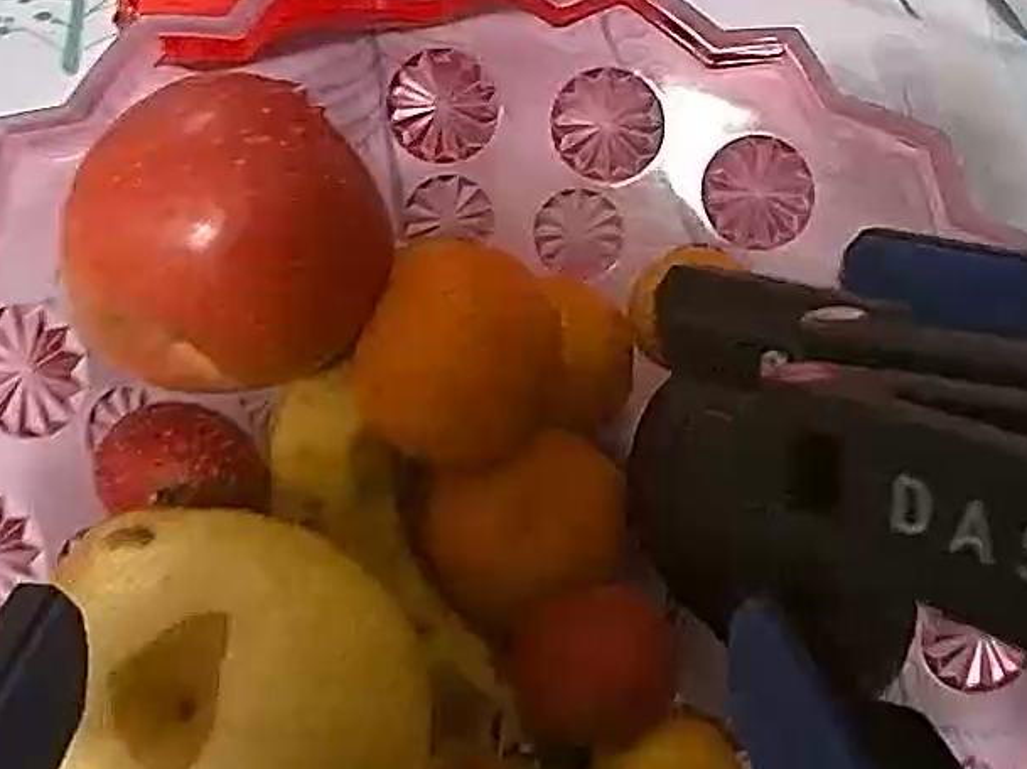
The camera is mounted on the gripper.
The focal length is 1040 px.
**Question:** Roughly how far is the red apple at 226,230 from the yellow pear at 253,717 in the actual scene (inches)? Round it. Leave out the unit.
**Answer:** 3

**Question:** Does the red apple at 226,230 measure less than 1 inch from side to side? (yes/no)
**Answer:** no

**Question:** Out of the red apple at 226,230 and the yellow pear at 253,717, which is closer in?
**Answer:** yellow pear

